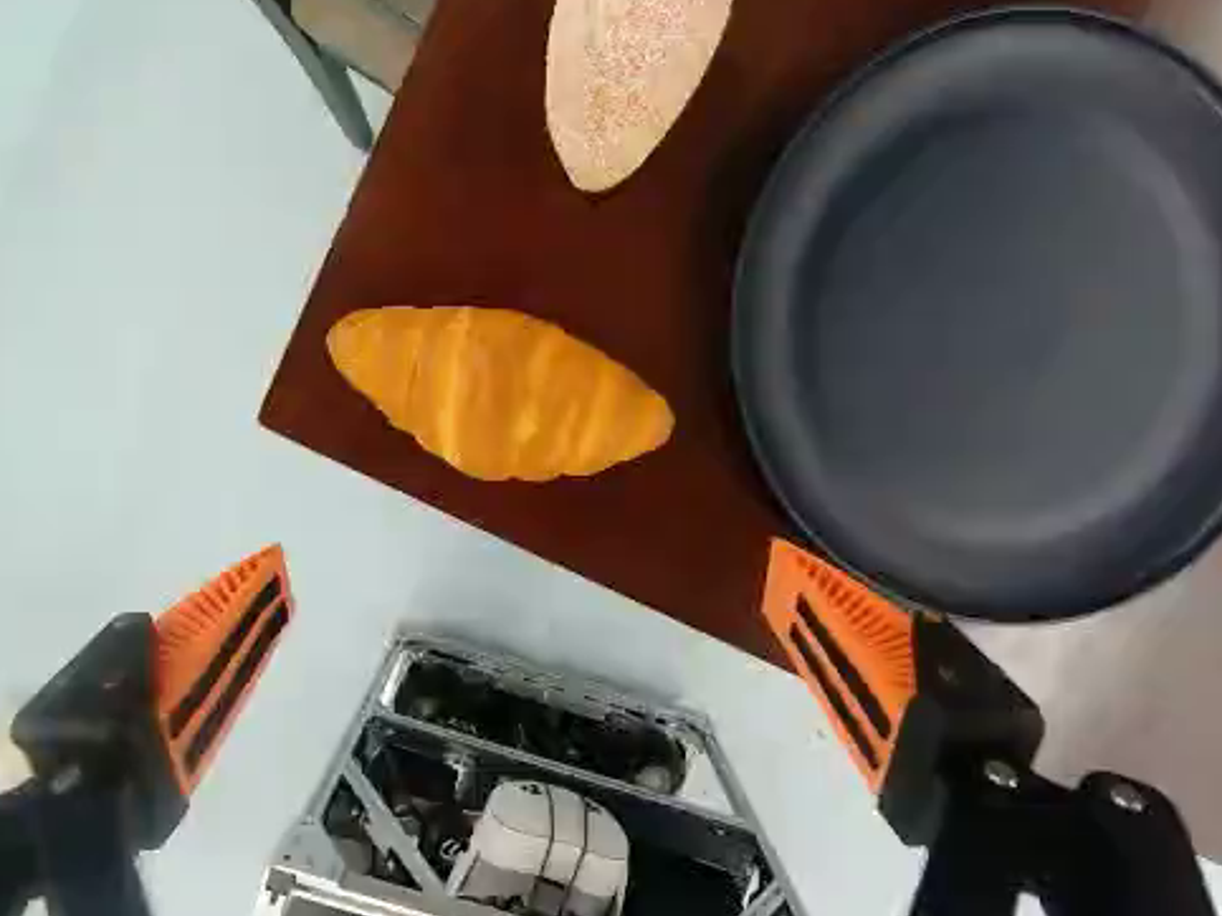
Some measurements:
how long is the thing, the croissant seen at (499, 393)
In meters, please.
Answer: Best guess, 0.121 meters.
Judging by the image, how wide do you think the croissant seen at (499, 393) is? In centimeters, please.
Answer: Maybe 6.7 centimeters.
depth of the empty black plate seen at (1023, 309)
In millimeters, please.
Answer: 259 millimeters.
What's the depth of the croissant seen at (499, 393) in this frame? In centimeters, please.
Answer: I'd estimate 22.4 centimeters.
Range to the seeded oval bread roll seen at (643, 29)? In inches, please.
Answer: Roughly 7.9 inches.
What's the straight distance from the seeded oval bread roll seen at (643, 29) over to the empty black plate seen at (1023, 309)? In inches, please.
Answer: Around 8.0 inches, point to point.
